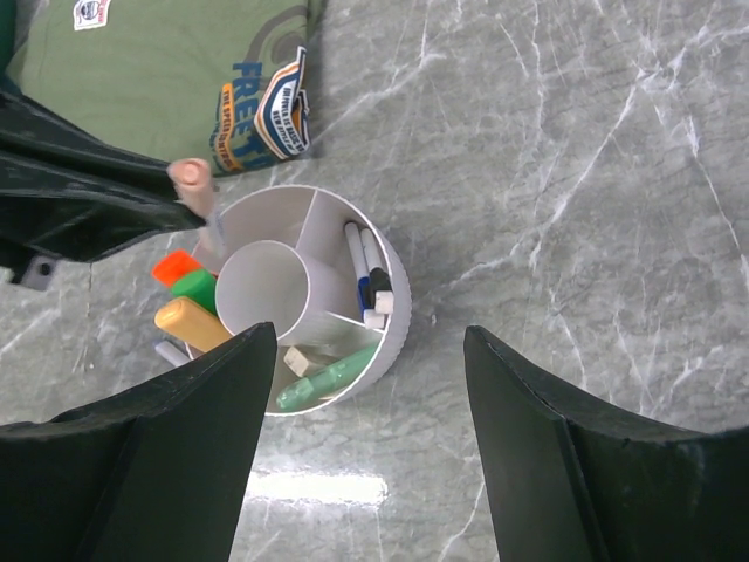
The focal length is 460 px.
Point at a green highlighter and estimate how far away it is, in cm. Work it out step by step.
Pixel: (196, 286)
Edges: (193, 300), (207, 271)
Span in pixels = √((207 − 193)² + (300 − 271)²) = 32 px
True span ≈ 1.9 cm
Depth = focal length × true span / span in pixels = 460 × 1.9 / 32 = 27.3 cm
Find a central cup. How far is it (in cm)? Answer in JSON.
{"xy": [274, 283], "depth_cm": 33.1}
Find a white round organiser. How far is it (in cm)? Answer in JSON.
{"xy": [313, 219], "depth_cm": 30.8}
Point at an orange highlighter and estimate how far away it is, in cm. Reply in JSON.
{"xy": [180, 319], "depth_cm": 26.5}
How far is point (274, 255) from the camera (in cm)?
29.1
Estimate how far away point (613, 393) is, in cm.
32.5
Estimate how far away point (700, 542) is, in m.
0.043
